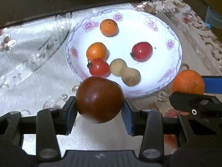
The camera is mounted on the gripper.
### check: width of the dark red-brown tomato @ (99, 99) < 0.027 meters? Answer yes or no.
No.

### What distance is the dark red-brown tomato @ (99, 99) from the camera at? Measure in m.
0.125 meters.

